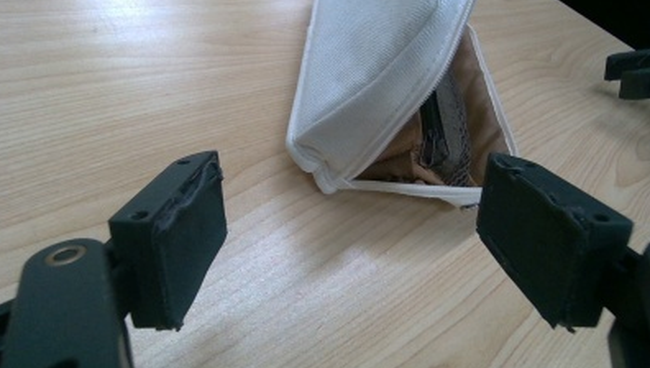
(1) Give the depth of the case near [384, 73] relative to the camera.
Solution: In this image, the depth of the case near [384, 73] is roughly 0.133 metres.
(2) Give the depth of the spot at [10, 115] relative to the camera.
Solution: From where the picture was taken, the spot at [10, 115] is about 0.171 metres away.
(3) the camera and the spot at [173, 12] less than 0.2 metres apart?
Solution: No.
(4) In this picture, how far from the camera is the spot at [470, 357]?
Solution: From the lens, the spot at [470, 357] is about 0.157 metres away.
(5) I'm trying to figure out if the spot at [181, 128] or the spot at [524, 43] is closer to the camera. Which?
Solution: Comparing the spot at [181, 128] and the spot at [524, 43], the smaller distance from the camera belongs to the spot at [181, 128].
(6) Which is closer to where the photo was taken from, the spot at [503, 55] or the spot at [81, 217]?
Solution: Of the spot at [81, 217] and the spot at [503, 55], the one nearer the lens is the spot at [81, 217].
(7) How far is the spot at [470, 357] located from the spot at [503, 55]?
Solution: The distance of the spot at [470, 357] from the spot at [503, 55] is about 0.293 metres.
